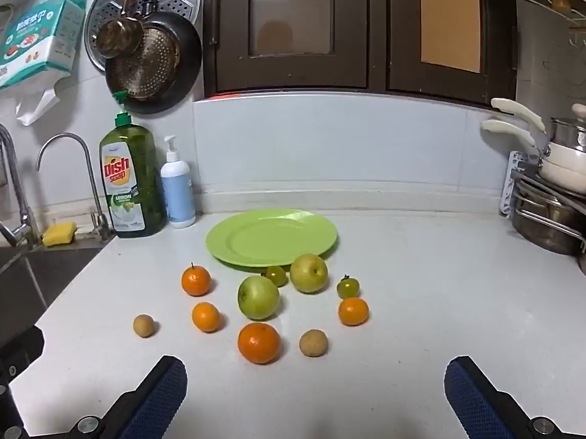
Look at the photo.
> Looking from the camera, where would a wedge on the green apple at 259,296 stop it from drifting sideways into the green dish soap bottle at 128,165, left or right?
left
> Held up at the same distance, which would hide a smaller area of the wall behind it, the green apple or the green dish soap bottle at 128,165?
the green apple
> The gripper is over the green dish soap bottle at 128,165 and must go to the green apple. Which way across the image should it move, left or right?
right
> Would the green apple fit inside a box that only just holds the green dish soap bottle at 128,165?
yes
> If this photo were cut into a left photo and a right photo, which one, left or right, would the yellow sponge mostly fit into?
left
